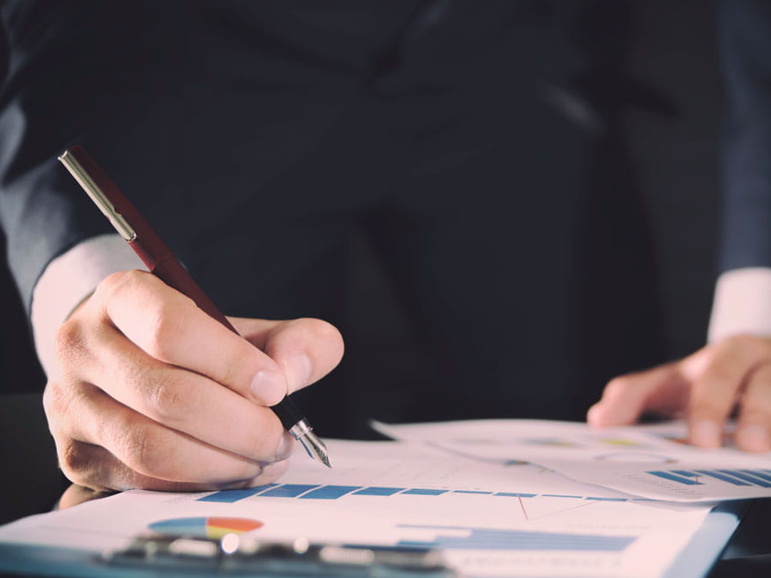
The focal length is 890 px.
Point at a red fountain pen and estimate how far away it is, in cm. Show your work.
Pixel: (168, 271)
Edges: (68, 151), (328, 464)
Size in pixels = √((328 - 68)² + (464 - 151)²) = 407 px
Physical size ≈ 13.0 cm
Distance = focal length × physical size / size in pixels = 890 × 13.0 / 407 = 28.4 cm
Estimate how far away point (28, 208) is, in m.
0.410
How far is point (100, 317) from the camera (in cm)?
28.6
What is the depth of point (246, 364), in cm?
27.3
